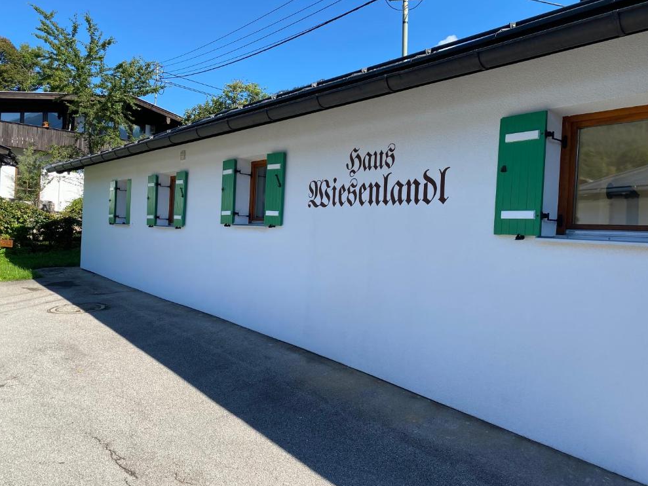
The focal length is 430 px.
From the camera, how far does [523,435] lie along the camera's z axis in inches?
133

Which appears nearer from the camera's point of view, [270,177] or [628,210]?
[628,210]

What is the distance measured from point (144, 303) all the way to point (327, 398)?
17.3ft

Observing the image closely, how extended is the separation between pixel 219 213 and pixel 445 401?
4.62m

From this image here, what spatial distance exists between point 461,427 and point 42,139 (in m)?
26.7

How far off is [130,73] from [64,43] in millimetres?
2543

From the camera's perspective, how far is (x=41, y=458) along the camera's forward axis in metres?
2.85

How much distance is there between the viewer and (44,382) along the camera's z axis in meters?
4.16

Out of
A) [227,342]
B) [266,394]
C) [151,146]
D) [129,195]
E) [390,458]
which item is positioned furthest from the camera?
[129,195]

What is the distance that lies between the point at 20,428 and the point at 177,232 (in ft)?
17.3

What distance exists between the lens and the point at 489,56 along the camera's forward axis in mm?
3157

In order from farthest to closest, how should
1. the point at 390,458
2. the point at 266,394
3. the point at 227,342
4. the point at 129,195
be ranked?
the point at 129,195 > the point at 227,342 > the point at 266,394 > the point at 390,458

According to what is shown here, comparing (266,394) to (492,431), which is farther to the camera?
(266,394)

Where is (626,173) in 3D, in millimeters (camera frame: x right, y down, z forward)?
(2180, -500, 3128)

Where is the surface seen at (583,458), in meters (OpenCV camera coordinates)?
(1.82, 1.52, 3.06)

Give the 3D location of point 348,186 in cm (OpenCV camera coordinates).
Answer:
(28, -65, 497)

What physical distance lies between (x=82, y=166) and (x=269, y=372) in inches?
388

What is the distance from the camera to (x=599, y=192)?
10.7 feet

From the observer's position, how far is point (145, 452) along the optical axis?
301 cm

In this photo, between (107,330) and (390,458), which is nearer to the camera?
(390,458)

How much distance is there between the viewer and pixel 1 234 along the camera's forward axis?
496 inches

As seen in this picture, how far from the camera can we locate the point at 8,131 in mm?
22553

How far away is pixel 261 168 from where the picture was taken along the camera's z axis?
675 centimetres
